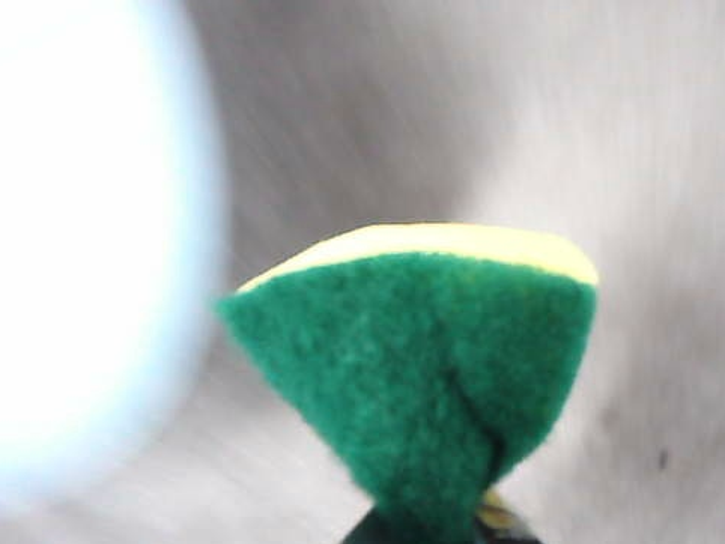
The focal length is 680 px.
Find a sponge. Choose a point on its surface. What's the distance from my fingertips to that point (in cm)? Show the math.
Where the fingertips would meet: at (444, 521), depth ≈ 12.3 cm
Sponge: at (421, 341), depth ≈ 10.2 cm
Ahead = object depth - fingertip depth = 10.2 - 12.3 = -2.1 cm
Right of the fingertips ≈ -0.4 cm
Down from the fingertips ≈ -3.2 cm
Distance = √(ahead² + right² + down²) = √((-2.1)² + (-0.4)² + (-3.2)²) = 3.8 cm
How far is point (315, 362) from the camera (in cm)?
10.4
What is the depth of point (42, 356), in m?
0.273
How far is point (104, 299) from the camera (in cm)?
27.4
